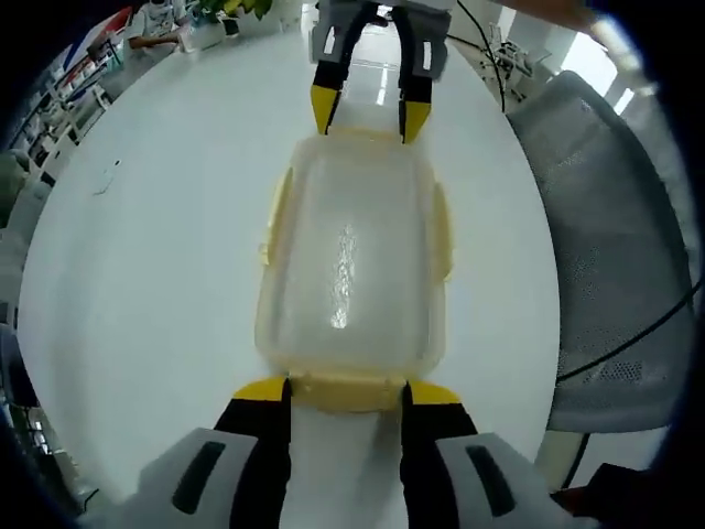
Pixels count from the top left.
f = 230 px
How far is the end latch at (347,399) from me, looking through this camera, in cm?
11.1
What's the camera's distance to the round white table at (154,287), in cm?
14.7
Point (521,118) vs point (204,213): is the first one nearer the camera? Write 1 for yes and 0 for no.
0
